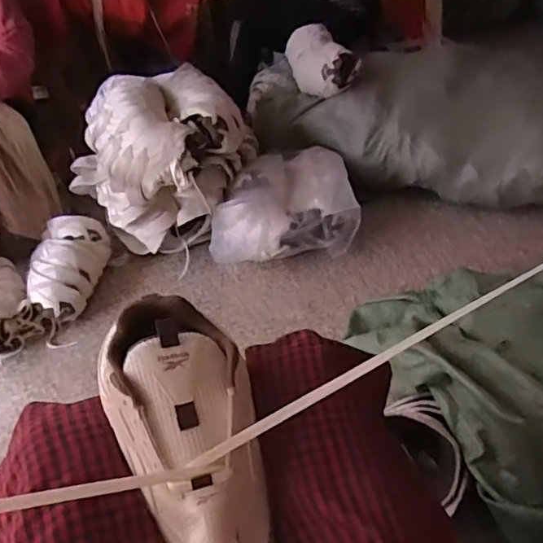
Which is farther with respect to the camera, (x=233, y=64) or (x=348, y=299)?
(x=233, y=64)

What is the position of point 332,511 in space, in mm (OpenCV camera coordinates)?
(45, 176, 392)

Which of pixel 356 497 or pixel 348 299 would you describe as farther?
pixel 348 299

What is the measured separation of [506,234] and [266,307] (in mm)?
609

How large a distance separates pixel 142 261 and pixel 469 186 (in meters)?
0.84

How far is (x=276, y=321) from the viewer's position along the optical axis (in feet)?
3.79

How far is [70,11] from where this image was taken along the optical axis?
1.81 m

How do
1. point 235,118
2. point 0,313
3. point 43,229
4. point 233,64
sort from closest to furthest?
point 0,313, point 235,118, point 43,229, point 233,64

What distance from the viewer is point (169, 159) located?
117.3 cm

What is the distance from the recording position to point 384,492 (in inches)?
15.90

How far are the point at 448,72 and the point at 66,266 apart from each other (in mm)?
1042

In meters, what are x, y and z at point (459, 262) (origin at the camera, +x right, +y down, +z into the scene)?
(0.430, -0.020, 1.230)

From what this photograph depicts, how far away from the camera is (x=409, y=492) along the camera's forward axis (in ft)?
1.39

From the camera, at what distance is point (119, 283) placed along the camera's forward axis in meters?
1.32

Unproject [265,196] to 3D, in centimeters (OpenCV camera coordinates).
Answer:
(-1.3, -17.5, 126.3)

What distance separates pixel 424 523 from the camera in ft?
1.32

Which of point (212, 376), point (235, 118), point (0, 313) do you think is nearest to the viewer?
point (212, 376)

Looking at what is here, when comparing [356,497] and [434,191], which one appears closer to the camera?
[356,497]

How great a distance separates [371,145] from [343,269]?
13.88 inches

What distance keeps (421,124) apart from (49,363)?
3.465ft

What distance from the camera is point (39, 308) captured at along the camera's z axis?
3.840ft

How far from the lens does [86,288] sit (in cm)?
122.3

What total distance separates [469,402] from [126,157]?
0.87 m
